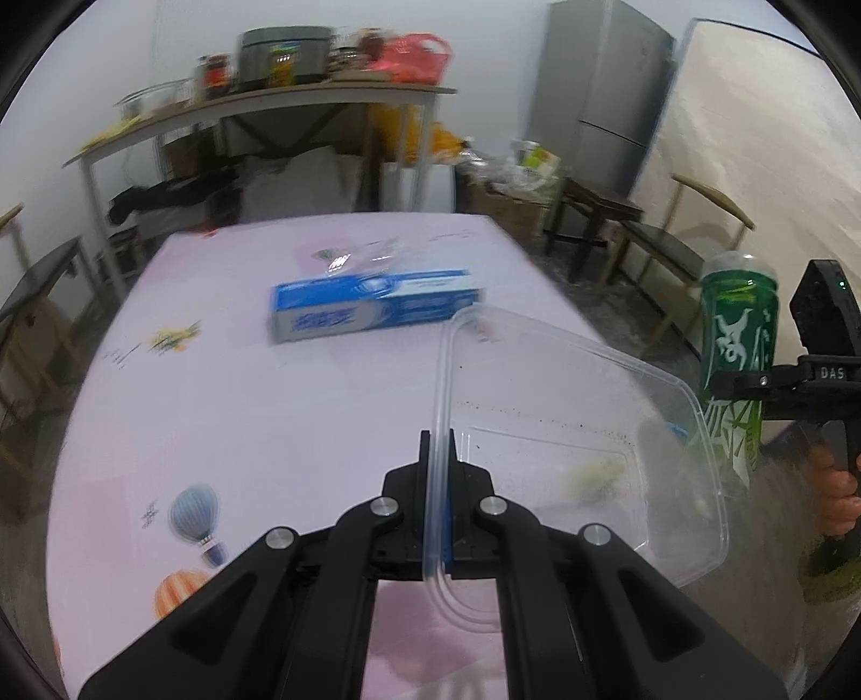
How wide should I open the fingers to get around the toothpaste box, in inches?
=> 2.0 inches
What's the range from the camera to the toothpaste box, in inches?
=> 11.4 inches
